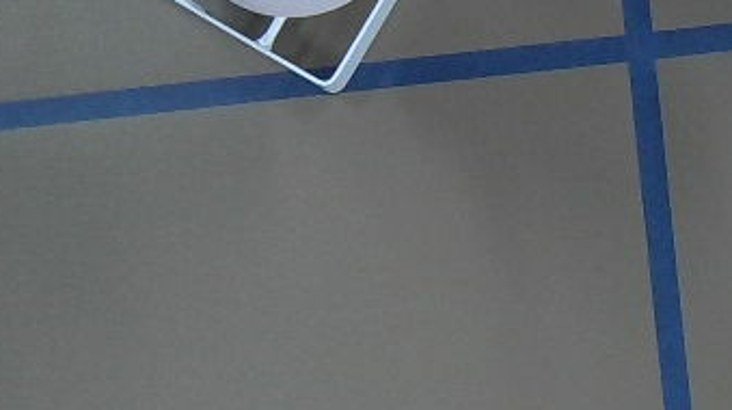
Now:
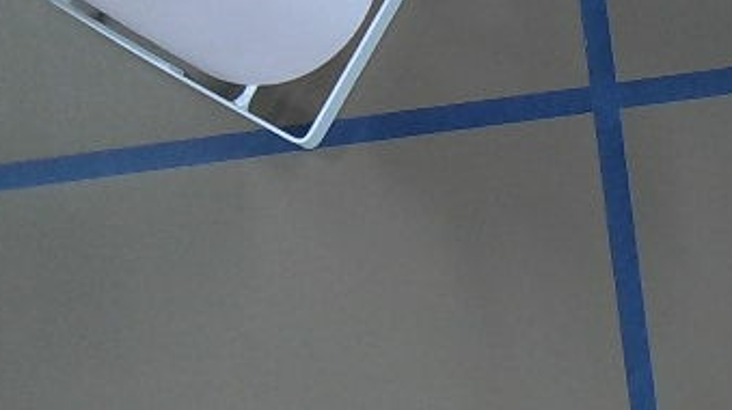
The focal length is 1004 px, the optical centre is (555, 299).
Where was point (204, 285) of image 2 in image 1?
[221, 232]
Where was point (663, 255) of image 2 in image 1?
[697, 212]
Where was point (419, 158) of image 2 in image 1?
[448, 105]
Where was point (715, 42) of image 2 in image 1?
out of view
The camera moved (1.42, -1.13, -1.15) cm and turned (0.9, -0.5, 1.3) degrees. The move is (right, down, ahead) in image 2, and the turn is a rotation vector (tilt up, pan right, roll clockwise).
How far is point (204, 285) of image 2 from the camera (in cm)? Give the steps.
Match in image 1: (221, 232)
Lens distortion: small
Without the rotation = (221, 232) rotated by (-0.9, 0.5, -1.3) degrees = (230, 255)
Parallax in y = 255 - 285 = -30 px
Pixels from centre = 255 - 299 = -44 px
Depth = (focal length * move down - pixels from centre * move ahead) / parallax = (1004 * (-1.13) - (-44) * (-1.15)) / (-30) = (-1134.52 - 50.6) / (-30) = -1185.12 / (-30) = 39.5 cm
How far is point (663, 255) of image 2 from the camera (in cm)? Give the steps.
Match in image 1: (697, 212)
Lens distortion: small
Without the rotation = (697, 212) rotated by (-0.9, 0.5, -1.3) degrees = (704, 224)
Parallax in x = 704 - 663 = 41 px
Pixels from centre = 704 - 555 = 149 px
Depth = (focal length * move right - pixels from centre * move ahead) / parallax = (1004 * 1.42 - 149 * (-1.15)) / 41 = (1425.68 - (-171.35)) / 41 = 1597.03 / 41 = 39.0 cm
